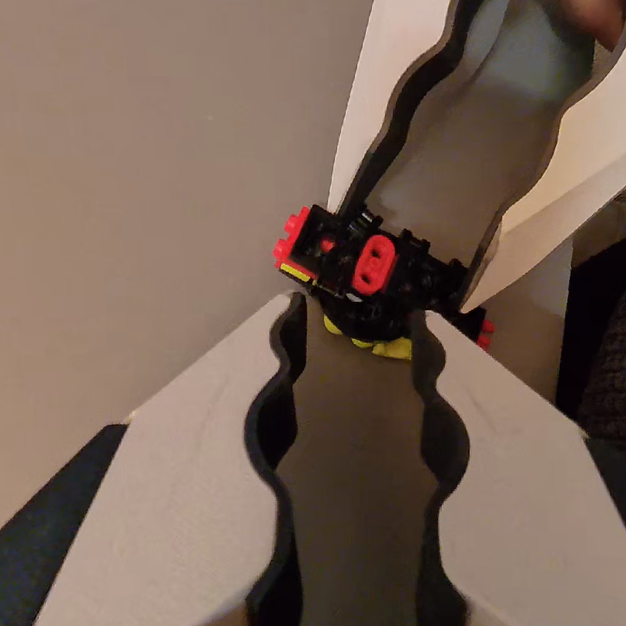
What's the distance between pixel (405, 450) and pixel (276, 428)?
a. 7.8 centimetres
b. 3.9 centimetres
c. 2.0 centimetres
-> a
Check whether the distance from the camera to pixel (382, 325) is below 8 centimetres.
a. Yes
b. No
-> b
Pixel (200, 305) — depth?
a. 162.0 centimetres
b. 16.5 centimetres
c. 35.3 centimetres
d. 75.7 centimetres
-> b
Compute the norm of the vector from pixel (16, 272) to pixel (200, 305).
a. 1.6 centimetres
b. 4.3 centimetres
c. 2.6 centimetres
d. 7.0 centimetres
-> b
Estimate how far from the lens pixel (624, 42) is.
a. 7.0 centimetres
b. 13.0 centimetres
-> b
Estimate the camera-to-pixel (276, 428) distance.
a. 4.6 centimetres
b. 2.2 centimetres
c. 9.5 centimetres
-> c
